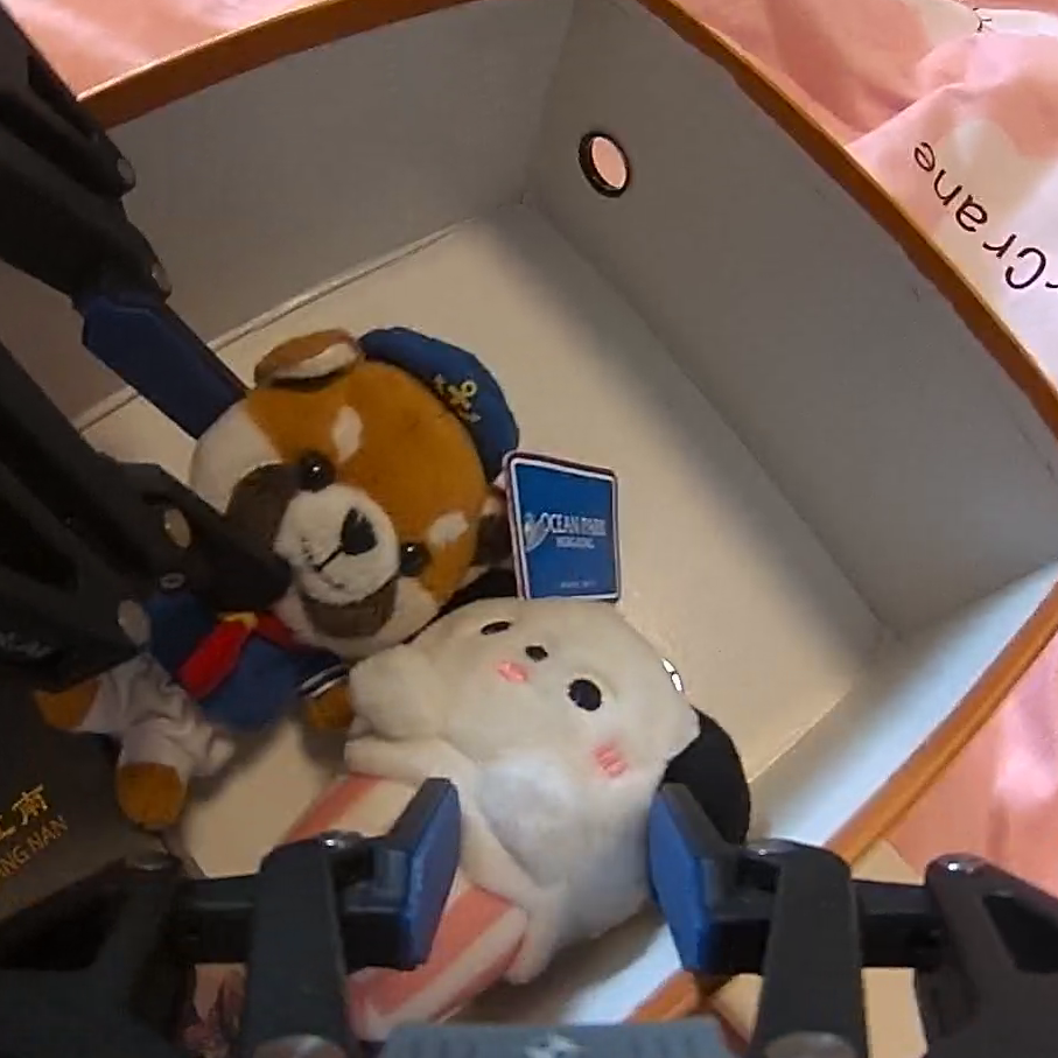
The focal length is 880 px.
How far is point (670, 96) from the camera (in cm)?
22.3
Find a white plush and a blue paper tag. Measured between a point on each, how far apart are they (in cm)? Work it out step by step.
White plush: at (555, 720), depth ≈ 18.0 cm
Blue paper tag: at (561, 504), depth ≈ 21.6 cm
Gap in the image plane ≈ 4.8 cm
Depth gap = 21.6 − 18.0 = 3.6 cm
Straight-line distance = √(gap in the image plane² + depth gap²) = √(4.8² + 3.6²) = 6.0 cm
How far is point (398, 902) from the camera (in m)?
0.094
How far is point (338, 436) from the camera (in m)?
0.186
